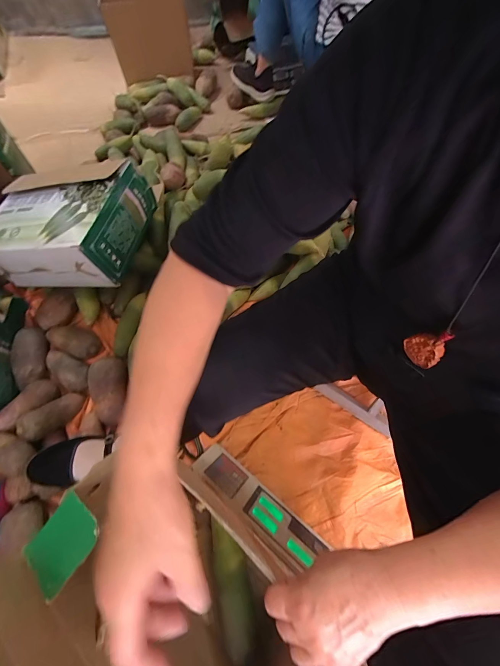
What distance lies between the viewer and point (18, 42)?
1.610 meters

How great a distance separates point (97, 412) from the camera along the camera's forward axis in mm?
651

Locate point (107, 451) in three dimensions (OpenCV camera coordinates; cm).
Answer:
(-28.2, 23.5, 56.1)

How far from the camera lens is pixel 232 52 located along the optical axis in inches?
57.62

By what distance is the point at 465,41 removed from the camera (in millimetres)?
136

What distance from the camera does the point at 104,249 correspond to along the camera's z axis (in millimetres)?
612

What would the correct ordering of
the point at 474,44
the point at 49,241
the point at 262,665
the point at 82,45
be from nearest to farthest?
the point at 474,44
the point at 262,665
the point at 49,241
the point at 82,45

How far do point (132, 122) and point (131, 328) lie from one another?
92.2 centimetres

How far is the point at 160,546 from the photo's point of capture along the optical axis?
0.194 meters

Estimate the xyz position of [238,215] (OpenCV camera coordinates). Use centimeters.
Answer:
(-1.0, -9.8, 23.6)

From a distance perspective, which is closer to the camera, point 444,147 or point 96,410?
point 444,147

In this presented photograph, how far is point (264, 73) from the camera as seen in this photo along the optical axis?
1223 mm

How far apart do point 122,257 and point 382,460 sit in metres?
0.767

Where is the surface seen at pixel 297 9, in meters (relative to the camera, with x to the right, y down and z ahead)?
(0.150, -1.019, 0.892)

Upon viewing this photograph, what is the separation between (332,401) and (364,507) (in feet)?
0.752

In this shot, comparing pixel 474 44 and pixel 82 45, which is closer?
pixel 474 44

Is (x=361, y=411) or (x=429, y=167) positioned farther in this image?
(x=361, y=411)

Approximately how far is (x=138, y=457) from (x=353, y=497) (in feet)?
1.868

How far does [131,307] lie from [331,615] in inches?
28.56

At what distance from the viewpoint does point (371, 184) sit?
0.636ft

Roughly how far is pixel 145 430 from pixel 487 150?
10.75 inches

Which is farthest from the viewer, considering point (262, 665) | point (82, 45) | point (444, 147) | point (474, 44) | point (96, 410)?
point (82, 45)

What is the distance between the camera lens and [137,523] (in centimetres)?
18.8
